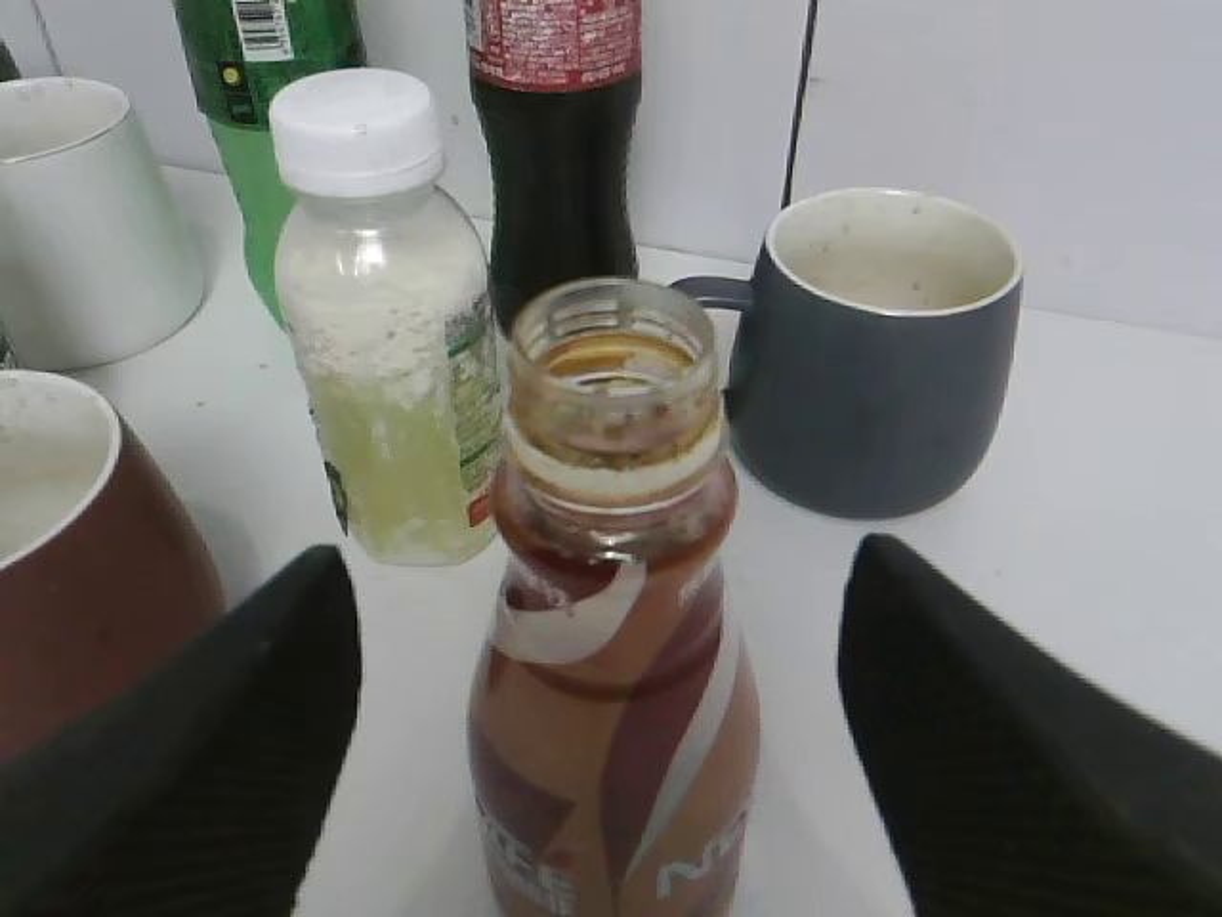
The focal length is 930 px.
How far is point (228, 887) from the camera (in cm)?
8.2
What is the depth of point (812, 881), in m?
0.220
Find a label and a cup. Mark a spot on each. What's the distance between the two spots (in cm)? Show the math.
Label: at (541, 46), depth ~ 29.8 cm
Cup: at (871, 362), depth ~ 26.2 cm
Gap across the image ~ 14.0 cm
Depth gap = 29.8 - 26.2 = 3.6 cm
Straight-line distance = sqrt(gap across the image**2 + depth gap**2) = sqrt(14.0**2 + 3.6**2) = 14.5 cm
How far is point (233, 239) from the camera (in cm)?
44.8
